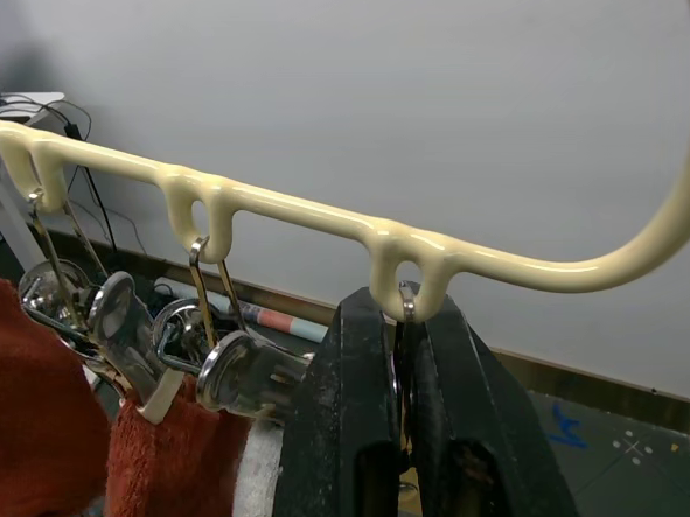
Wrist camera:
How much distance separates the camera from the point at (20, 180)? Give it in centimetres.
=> 9.9cm.
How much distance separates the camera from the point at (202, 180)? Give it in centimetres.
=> 8.4cm.
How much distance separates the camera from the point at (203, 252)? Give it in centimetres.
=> 9.1cm.
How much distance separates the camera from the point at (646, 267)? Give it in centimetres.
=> 6.4cm.
